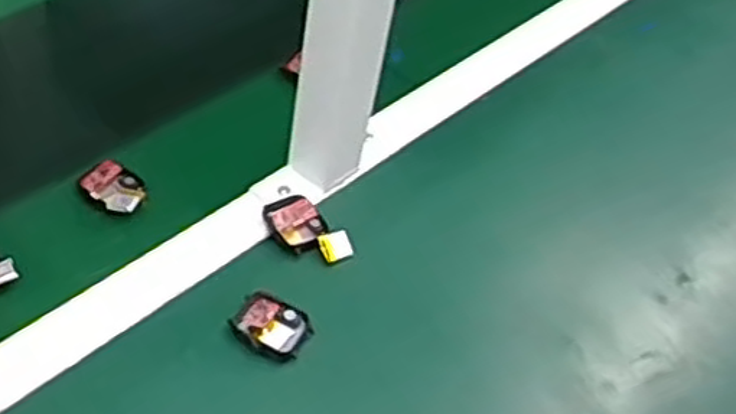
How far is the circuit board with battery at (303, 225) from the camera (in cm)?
62.3
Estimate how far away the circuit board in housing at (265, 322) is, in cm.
56.4
